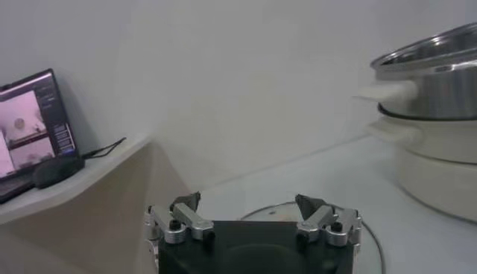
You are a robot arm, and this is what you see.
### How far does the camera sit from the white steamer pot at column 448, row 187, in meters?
Depth: 0.313m.

